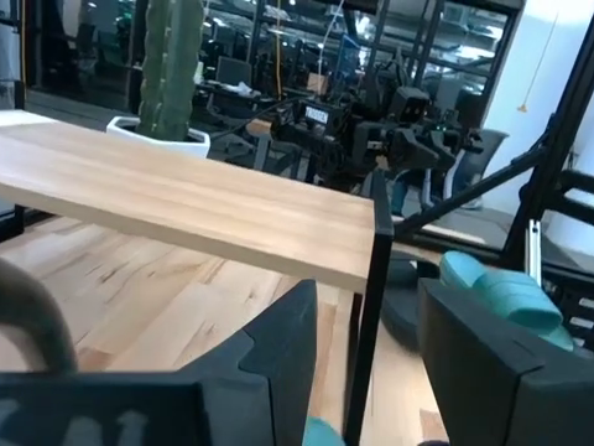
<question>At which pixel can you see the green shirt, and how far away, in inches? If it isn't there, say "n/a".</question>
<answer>n/a</answer>
